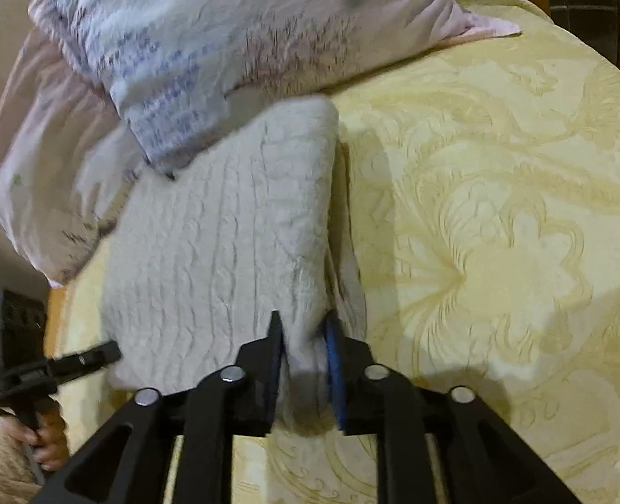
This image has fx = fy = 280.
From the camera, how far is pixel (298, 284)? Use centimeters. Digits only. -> 11.4
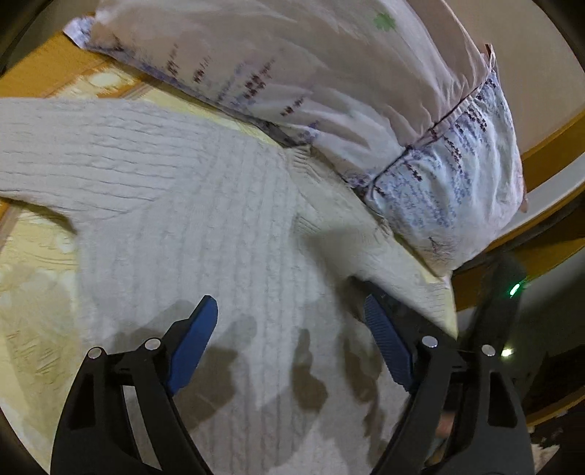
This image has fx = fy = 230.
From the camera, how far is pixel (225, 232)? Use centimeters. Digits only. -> 16.7
